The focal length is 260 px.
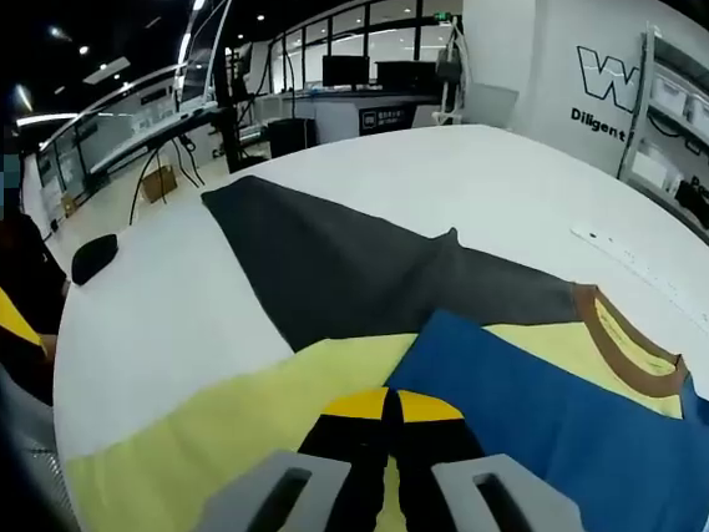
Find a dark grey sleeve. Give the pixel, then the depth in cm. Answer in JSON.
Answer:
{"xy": [334, 270], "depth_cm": 18.7}

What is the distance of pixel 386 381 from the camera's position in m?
0.120

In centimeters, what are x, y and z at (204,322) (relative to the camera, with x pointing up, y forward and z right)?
(-3.8, 15.9, -10.5)

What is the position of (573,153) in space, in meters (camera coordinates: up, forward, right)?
(0.992, 1.508, 1.826)

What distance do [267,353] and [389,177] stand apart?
266 millimetres

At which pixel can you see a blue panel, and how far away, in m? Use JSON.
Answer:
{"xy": [558, 409], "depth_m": 0.090}

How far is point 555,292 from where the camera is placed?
154mm

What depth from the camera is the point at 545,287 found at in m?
0.159

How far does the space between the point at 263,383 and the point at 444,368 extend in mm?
94

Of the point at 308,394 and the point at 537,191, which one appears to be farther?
the point at 537,191

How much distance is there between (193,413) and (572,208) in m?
0.456

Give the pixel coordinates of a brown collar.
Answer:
(626, 351)

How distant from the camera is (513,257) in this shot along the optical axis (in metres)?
0.193

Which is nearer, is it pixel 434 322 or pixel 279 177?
pixel 434 322

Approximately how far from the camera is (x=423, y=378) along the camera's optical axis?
118 mm

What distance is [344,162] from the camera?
0.384 metres

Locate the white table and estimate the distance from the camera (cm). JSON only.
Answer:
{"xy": [470, 182], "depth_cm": 31.9}

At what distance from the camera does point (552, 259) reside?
0.188 meters

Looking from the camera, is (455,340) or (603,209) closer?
(455,340)

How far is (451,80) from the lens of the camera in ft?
5.702

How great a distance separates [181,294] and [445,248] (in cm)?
21.5
